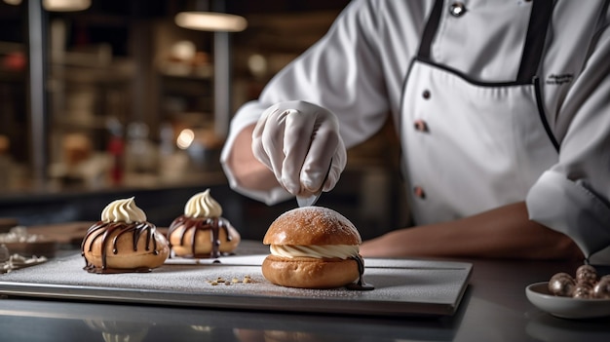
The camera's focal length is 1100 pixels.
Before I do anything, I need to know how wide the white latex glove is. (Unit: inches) roughly 3.6 in
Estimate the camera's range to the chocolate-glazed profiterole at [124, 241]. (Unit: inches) The camera is 45.6 in from the chocolate-glazed profiterole at [124, 241].
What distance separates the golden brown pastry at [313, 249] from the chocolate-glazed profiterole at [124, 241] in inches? About 8.3 in apart.
